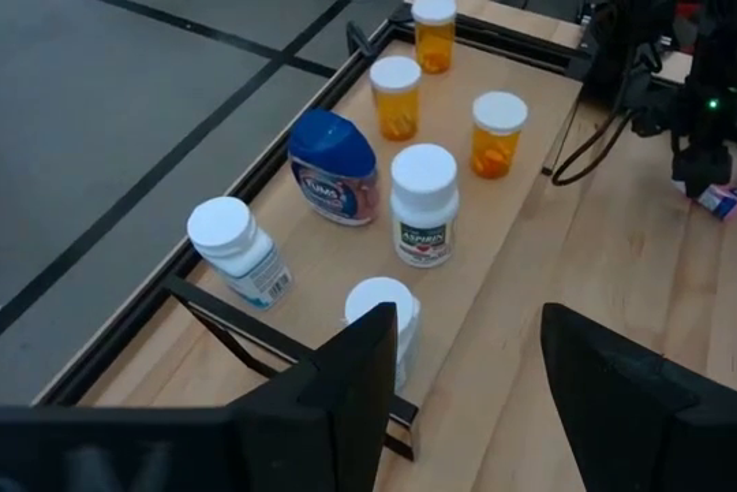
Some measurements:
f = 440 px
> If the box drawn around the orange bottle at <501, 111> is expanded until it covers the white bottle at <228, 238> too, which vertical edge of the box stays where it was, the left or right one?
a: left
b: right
b
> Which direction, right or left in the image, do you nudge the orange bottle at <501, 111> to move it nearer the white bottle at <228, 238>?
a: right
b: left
b
